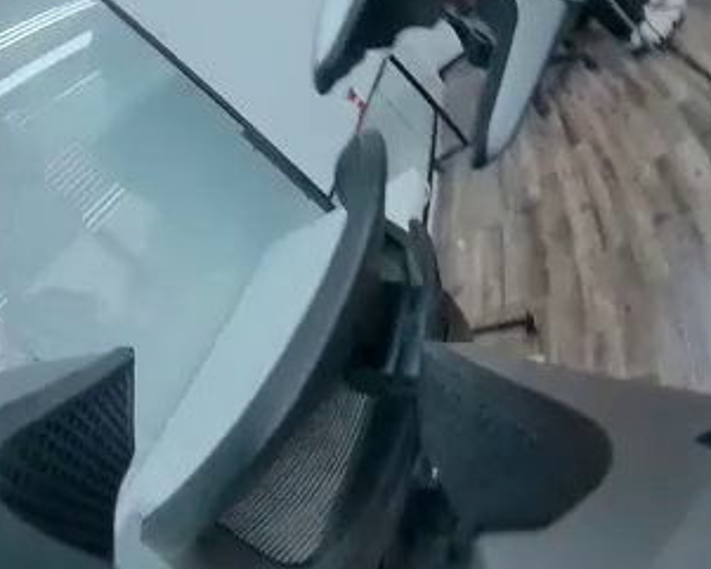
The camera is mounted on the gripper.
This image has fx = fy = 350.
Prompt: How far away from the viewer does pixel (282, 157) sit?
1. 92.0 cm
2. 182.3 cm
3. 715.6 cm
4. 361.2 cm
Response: 1. 92.0 cm

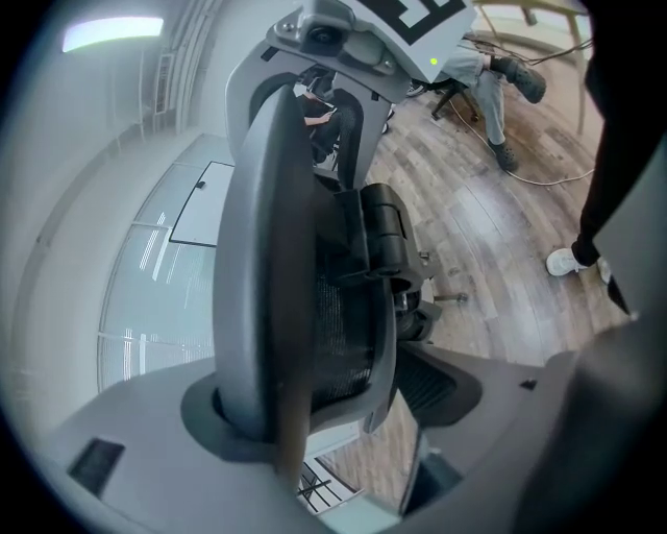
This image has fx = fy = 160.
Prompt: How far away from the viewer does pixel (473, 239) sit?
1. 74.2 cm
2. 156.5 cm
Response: 1. 74.2 cm

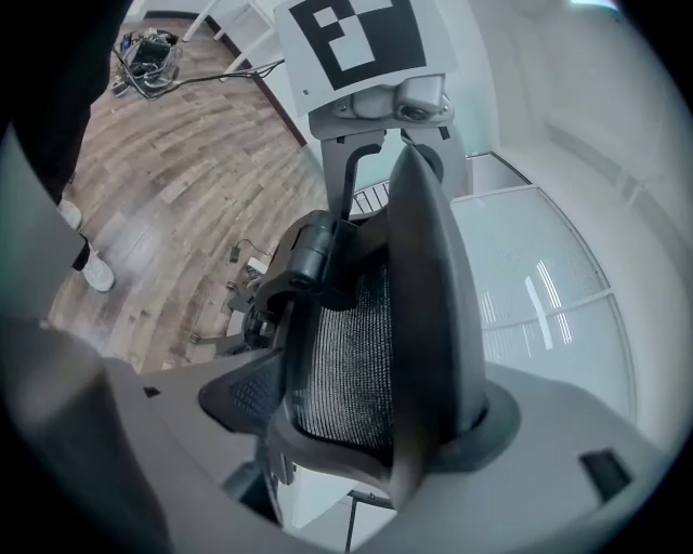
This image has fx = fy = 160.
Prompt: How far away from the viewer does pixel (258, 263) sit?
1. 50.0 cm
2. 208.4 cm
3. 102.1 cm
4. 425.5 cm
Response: 3. 102.1 cm

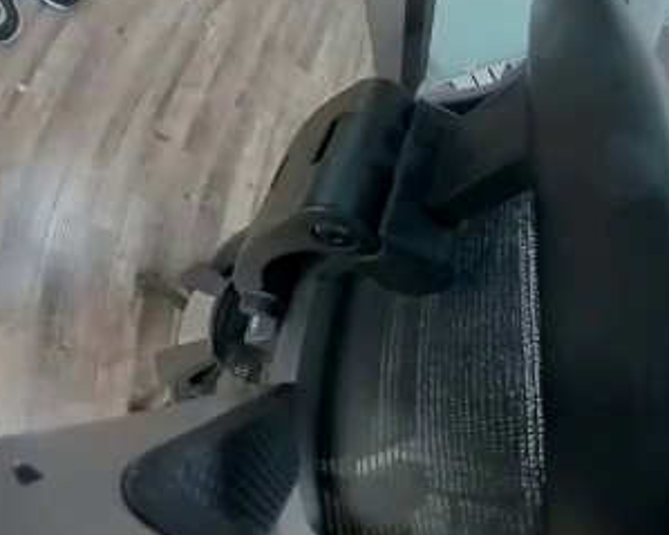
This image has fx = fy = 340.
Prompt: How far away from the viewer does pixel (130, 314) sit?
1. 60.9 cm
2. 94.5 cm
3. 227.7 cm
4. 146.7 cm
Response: 2. 94.5 cm

